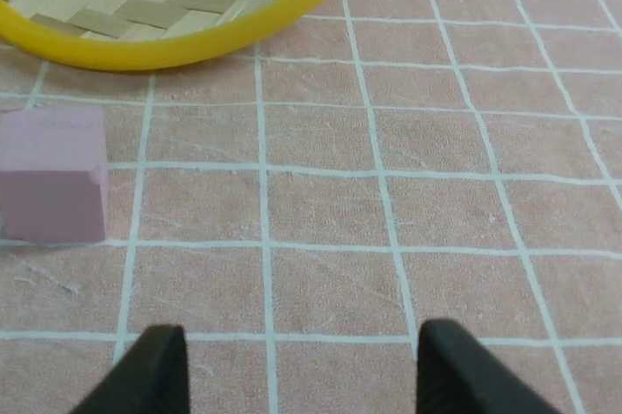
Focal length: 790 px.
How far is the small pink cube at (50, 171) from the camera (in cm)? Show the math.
Real size ~ 4.8 cm
Endpoints: (50, 108), (50, 243)
Size in the image = 243 - 108 = 135 px
Distance from the camera = focal length * real size / size in the image = 790 * 4.8 / 135 = 28.1 cm
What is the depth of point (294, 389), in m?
0.24
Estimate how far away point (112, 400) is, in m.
0.09
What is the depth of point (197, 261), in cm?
28.1
